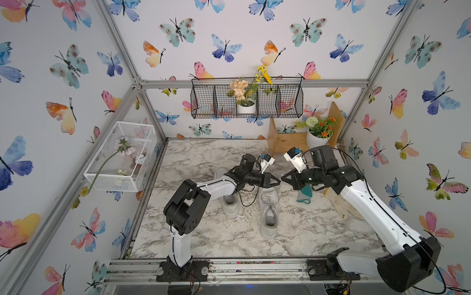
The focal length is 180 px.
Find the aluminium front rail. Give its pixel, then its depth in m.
(113, 275), 0.751 m
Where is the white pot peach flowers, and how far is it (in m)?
(244, 92), 0.840 m
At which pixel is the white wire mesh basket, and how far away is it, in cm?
(125, 160), 75.3 cm
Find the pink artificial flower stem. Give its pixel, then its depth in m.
(124, 148), 0.757 m
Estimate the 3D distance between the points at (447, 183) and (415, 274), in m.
0.40
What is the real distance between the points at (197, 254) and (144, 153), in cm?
48.0
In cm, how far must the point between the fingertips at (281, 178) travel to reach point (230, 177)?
21.2
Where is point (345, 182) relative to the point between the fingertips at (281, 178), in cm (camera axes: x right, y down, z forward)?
12.3, -1.8, -24.6
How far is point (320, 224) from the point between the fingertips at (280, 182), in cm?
28.5
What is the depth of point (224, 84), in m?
0.94
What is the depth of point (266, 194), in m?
0.90
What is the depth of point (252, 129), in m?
1.17
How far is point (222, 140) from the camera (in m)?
1.24
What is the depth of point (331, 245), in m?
0.82
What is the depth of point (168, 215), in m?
0.52
